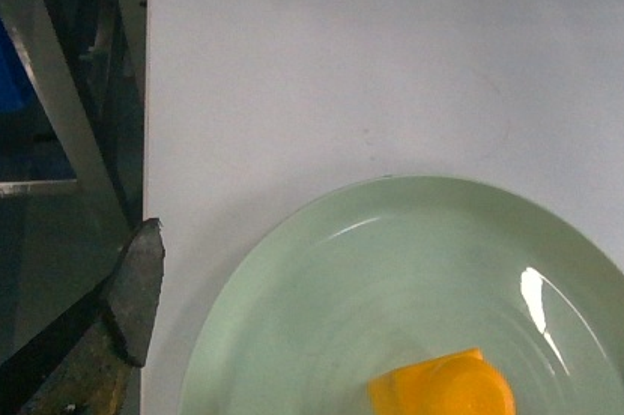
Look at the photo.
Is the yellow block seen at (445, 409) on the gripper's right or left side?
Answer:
right
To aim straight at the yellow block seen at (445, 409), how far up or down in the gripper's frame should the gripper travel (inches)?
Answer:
down 3 inches
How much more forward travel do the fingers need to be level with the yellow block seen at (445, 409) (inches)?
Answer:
around 1 inch
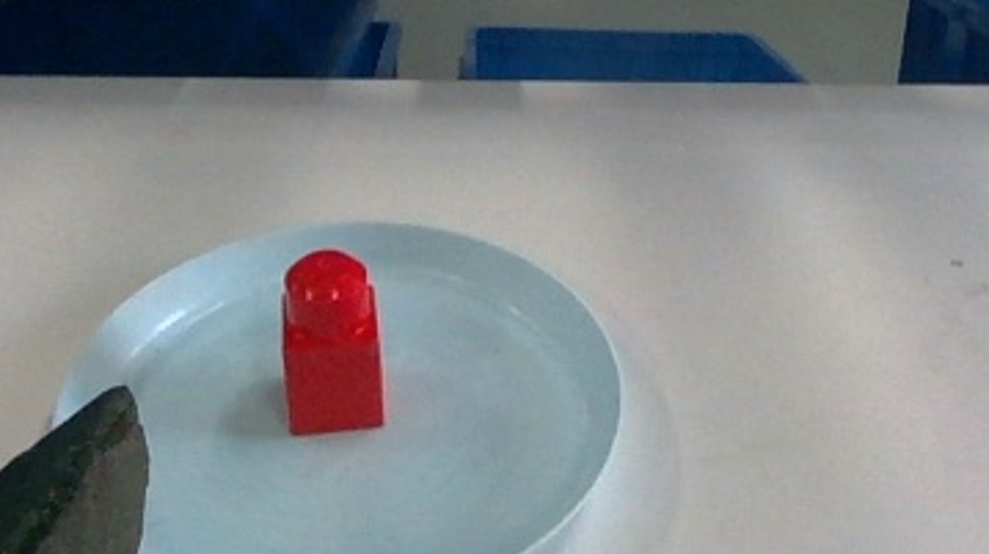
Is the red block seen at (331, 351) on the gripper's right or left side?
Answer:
left
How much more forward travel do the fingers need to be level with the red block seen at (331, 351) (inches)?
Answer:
around 8 inches
